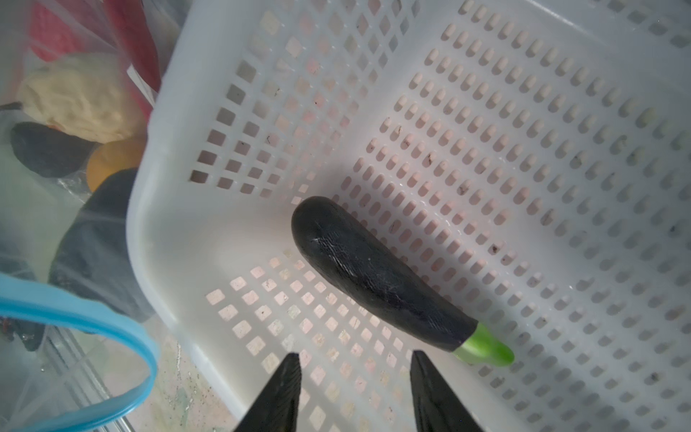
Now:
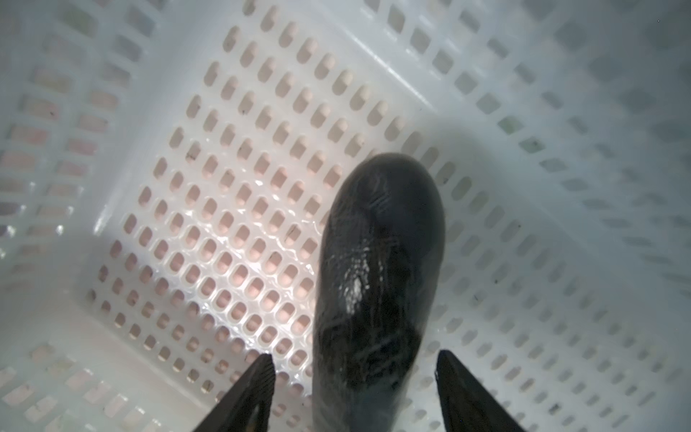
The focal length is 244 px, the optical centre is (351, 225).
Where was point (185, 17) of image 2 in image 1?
[420, 23]
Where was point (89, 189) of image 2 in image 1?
[341, 138]
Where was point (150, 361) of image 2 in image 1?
hidden
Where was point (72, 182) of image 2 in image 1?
[341, 130]
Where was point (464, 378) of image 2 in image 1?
on the gripper
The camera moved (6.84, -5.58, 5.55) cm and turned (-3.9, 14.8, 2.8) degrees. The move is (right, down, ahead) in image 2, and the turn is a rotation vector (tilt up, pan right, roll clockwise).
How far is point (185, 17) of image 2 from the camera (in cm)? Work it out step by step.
Same point in image 1: (420, 23)
Lens distortion: small, but non-square pixels can throw off triangulation
Estimated depth ≈ 10.4 cm
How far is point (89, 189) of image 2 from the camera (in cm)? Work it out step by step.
Same point in image 1: (341, 138)
Lens distortion: small
Corrected for the turn = (341, 138) rotated by (3.9, -14.8, -2.8) degrees = (269, 116)
Parallax in x = 269 - 89 = 180 px
Pixels from centre = 269 - 351 = -82 px
Depth = (focal length * move right - pixels from centre * move ahead) / parallax = (244 * 6.84 - (-82) * 5.55) / 180 = (1668.96 - (-455.1)) / 180 = 2124.06 / 180 = 11.8 cm
